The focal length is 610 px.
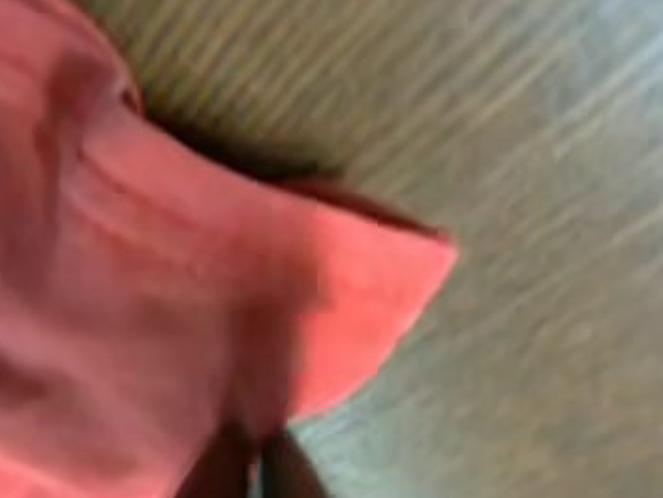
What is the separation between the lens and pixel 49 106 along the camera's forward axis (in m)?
0.080

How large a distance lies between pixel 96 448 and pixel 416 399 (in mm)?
62

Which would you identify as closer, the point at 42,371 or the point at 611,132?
the point at 611,132

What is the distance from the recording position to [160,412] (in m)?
0.108

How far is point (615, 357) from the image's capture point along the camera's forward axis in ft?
0.352

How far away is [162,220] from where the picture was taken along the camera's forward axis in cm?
8.9

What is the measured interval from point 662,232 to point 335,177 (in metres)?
0.047

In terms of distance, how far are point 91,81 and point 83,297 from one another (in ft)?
0.120

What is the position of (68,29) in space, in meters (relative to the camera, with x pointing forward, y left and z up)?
(0.075, 0.034, 0.029)

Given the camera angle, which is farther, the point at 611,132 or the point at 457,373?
the point at 457,373

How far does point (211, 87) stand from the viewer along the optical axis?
0.082 meters

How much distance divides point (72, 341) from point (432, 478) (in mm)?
77

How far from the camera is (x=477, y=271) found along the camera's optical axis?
9.8cm

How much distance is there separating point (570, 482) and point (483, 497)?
1.7 centimetres

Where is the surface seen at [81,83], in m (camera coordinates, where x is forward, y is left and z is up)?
(0.078, 0.034, 0.022)

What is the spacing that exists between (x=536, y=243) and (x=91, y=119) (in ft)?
0.220

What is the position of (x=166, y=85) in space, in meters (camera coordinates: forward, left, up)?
(0.082, 0.023, 0.023)

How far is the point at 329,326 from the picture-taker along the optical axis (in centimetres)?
9.8

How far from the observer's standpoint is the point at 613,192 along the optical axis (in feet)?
0.293

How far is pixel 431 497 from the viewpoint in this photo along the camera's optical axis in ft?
0.436
